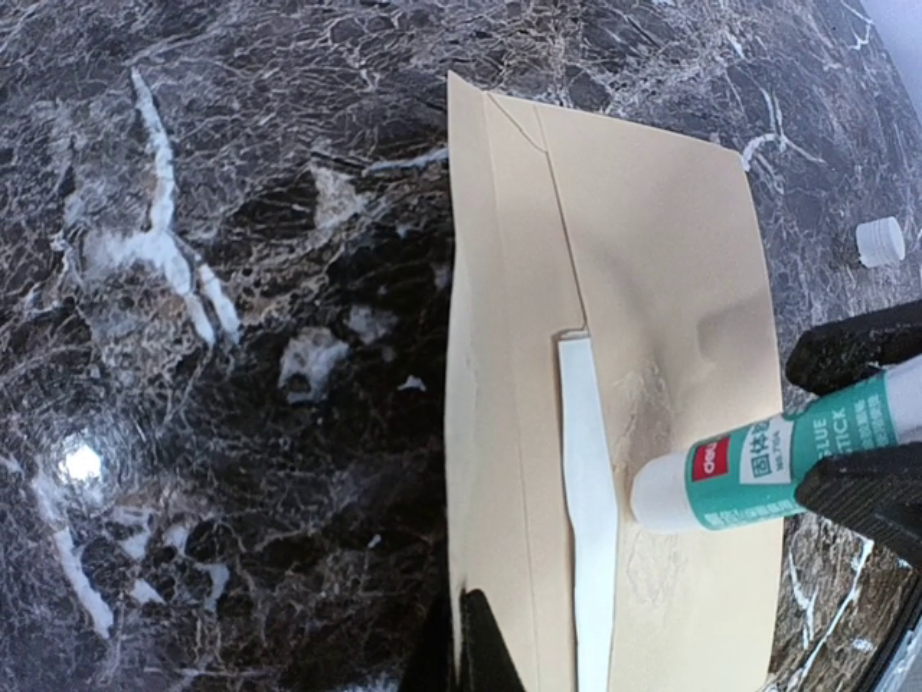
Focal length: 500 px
Suppose the picture is shown in a mirror. Does the envelope then appear on the left? yes
Pushing it away from the image centre, which direction does the envelope go: right or left? right
